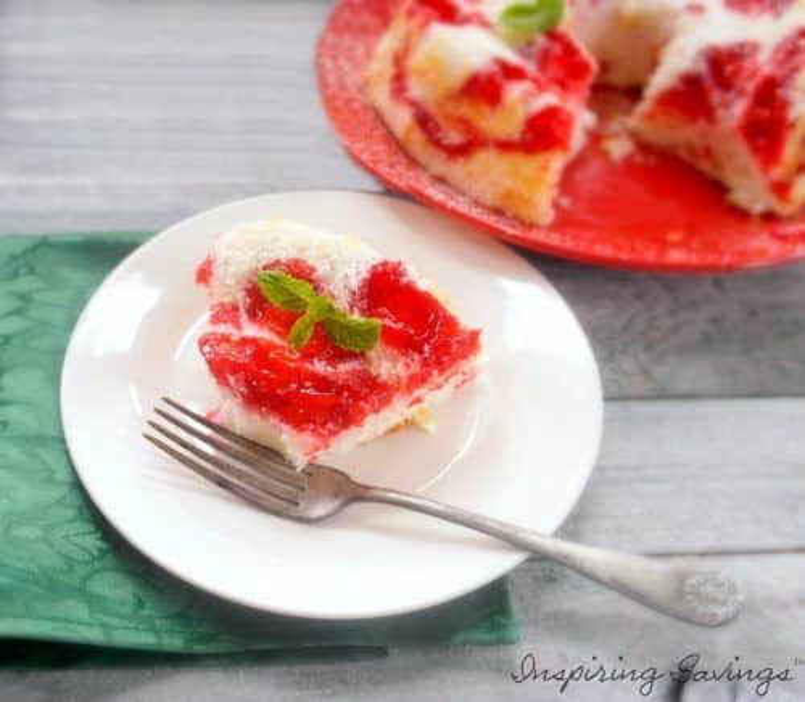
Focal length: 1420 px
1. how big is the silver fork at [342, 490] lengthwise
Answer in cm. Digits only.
18.8
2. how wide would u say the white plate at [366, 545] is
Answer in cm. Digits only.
17.3
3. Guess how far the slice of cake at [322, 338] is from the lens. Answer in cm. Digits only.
44.8
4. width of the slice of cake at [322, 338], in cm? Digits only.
8.6
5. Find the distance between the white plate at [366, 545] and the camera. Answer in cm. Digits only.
42.7
